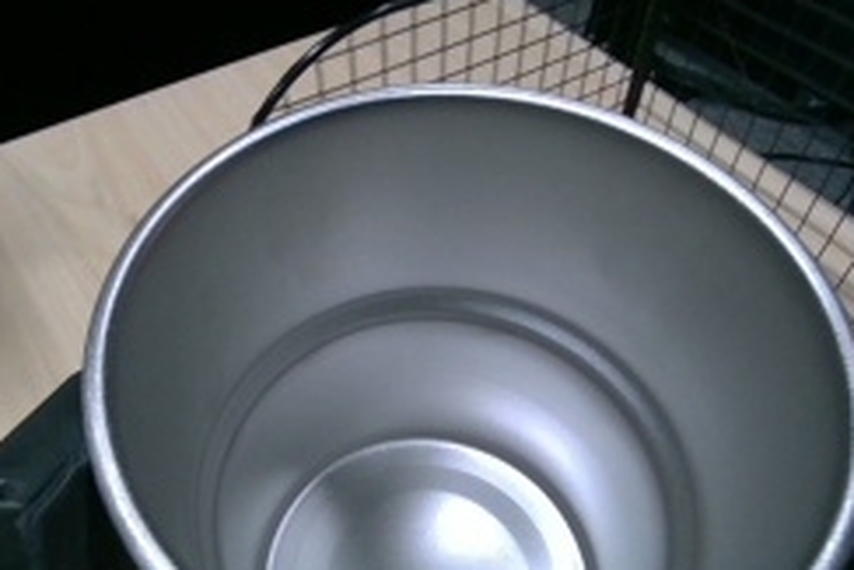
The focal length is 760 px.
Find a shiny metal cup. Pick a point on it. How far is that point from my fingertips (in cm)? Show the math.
Where the fingertips would meet: pixel (433, 383), depth ~ 11.2 cm
Shiny metal cup: pixel (481, 417), depth ~ 12.5 cm
Ahead = object depth - fingertip depth = 12.5 - 11.2 = 1.3 cm
Right of the fingertips ~ 0.9 cm
Down from the fingertips ~ 0.6 cm
Distance = sqrt(ahead**2 + right**2 + down**2) = sqrt(1.3**2 + 0.9**2 + 0.6**2) = 1.7 cm
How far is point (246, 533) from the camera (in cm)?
10.9
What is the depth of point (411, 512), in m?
0.12
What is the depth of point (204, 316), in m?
0.09
